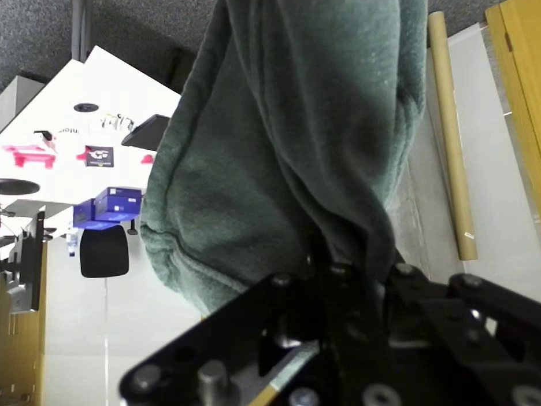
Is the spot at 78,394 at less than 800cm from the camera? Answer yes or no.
Yes

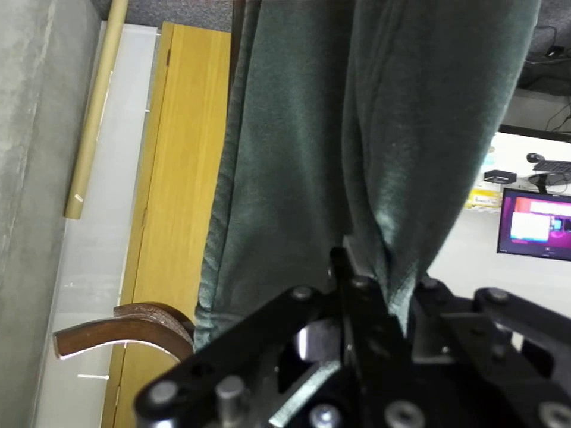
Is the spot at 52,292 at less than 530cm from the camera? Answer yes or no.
Yes

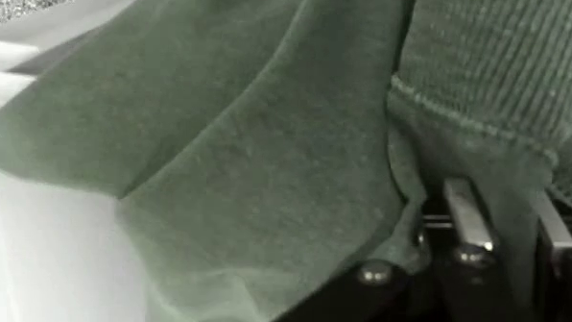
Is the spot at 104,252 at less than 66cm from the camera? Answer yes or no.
Yes

